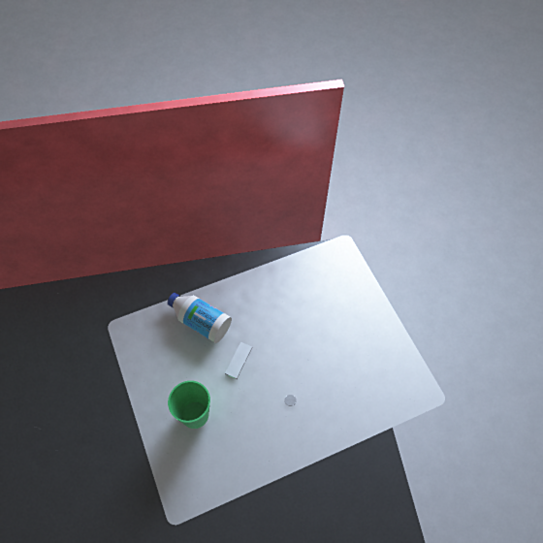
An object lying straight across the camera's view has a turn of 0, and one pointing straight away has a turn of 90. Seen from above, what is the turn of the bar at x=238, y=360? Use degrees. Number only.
66
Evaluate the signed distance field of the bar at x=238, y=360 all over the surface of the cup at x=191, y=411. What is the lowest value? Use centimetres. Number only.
7
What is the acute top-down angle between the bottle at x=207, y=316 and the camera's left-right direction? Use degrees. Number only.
32
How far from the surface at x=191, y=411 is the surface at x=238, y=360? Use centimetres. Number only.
14
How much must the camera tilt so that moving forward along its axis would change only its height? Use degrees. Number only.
29
